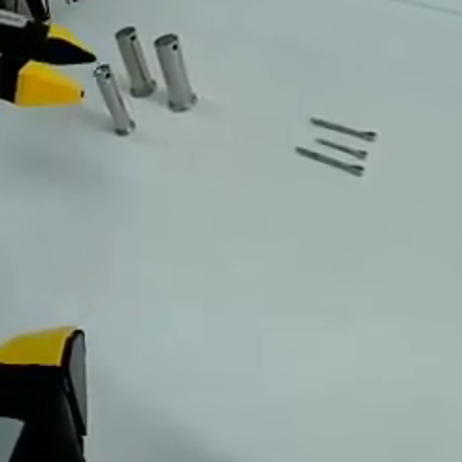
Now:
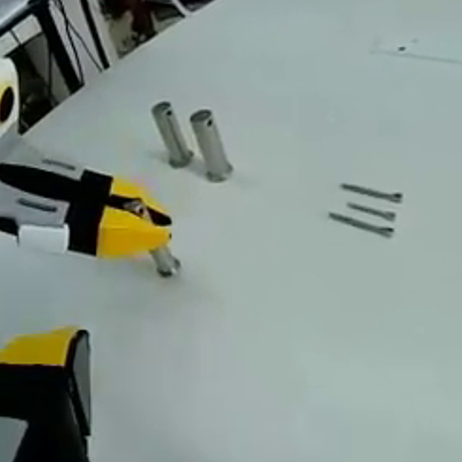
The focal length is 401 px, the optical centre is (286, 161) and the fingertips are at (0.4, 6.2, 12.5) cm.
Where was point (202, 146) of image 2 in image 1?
[166, 73]
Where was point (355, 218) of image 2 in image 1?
[324, 154]
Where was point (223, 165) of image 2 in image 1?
[187, 94]
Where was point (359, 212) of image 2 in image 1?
[328, 148]
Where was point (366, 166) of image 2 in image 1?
[338, 102]
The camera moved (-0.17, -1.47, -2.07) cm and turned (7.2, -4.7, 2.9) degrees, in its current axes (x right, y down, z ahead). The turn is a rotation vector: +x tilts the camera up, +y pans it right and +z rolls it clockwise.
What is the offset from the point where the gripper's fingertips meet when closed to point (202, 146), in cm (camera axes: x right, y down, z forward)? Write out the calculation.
Match in image 1: (166, 73)
Lens distortion: too large to triangulate
Depth ≈ 34.8 cm
Right of the camera = (x − centre x) × depth ÷ focal length = (202 − 286) × 34.8 ÷ 401 = -7.3 cm
Down from the camera = (y − centre y) × depth ÷ focal length = (146 − 161) × 34.8 ÷ 401 = -1.3 cm
Offset = (right, down, depth) − fingertips = (-7.3, -1.3, 34.8) − (0.4, 6.2, 12.5) = (-7.7, -7.5, 22.3) cm
Between the fingers? no
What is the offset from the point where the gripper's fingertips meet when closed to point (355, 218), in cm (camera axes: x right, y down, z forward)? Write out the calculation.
Match in image 1: (324, 154)
Lens distortion: small
Without the rotation = (324, 154) rotated by (-7.2, 4.7, -2.9) degrees = (359, 202)
Shift in y = 202 − 218 = -16 px
Pixels from centre = 202 − 161 = 41 px
Depth = (focal length × move down − pixels from centre × move ahead) ÷ shift = (401 × (-1.47) − 41 × (-2.07)) ÷ (-16) = (-589.47 − (-84.87)) ÷ (-16) = -504.6 ÷ (-16) = 31.5 cm
Right of the camera ≈ 5.6 cm
Down from the camera ≈ 4.5 cm
Offset = (right, down, depth) − fingertips = (5.6, 4.5, 31.5) − (0.4, 6.2, 12.5) = (5.2, -1.7, 19.0) cm
Between the fingers? no
